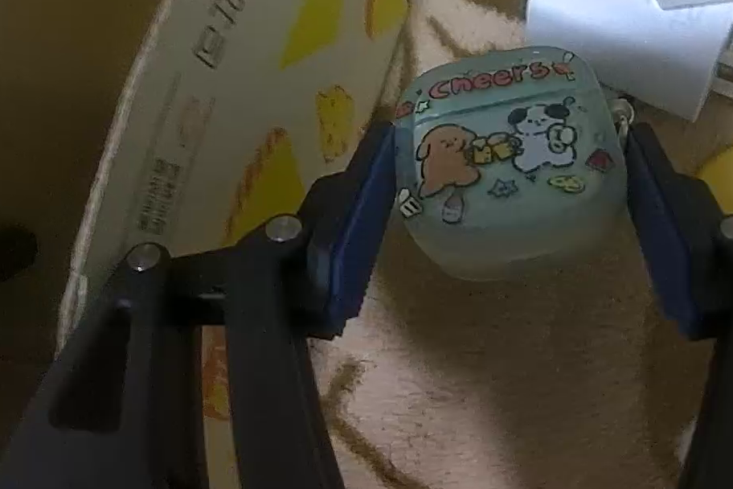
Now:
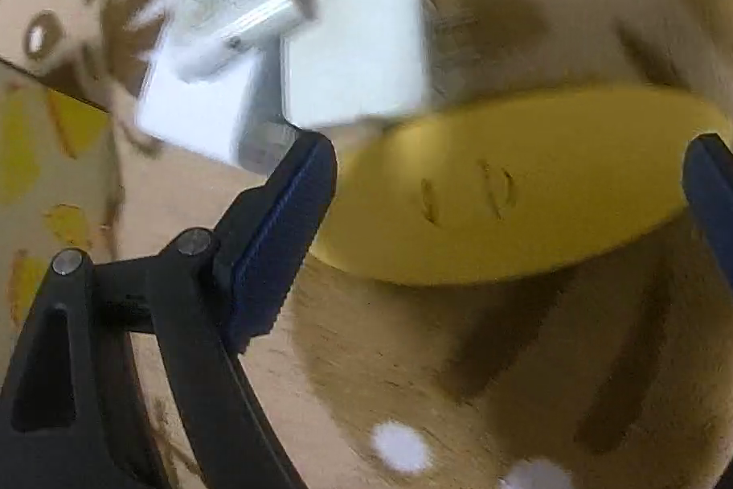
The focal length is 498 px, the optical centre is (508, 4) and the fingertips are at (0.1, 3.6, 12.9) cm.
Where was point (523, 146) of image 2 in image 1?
out of view
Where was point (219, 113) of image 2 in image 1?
[684, 47]
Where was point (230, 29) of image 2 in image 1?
out of view
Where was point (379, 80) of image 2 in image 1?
out of view
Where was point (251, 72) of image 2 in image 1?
out of view
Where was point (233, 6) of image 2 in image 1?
out of view
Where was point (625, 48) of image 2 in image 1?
out of view
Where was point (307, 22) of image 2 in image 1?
out of view
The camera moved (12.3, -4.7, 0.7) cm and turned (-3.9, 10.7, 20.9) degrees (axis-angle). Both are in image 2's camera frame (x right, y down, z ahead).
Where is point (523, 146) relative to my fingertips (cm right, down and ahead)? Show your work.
Match in image 1: out of view, so can't triangulate
Depth ≈ 14.5 cm
Right of the camera ≈ 0.4 cm
Down from the camera ≈ 4.3 cm
From the fingertips = (right, down, depth) − fingertips = (0.4, 4.3, 14.5) − (0.1, 3.6, 12.9) = (0.3, 0.7, 1.6) cm
Would the fingertips close on that exact spot? maybe
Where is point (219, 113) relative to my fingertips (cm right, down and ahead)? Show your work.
Match in image 1: (684, 47)
Lens distortion: too large to triangulate
Depth ≈ 13.7 cm
Right of the camera ≈ -9.3 cm
Down from the camera ≈ 3.5 cm
From the fingertips = (right, down, depth) − fingertips = (-9.3, 3.5, 13.7) − (0.1, 3.6, 12.9) = (-9.4, -0.1, 0.8) cm
Would the fingertips close on that exact spot? no
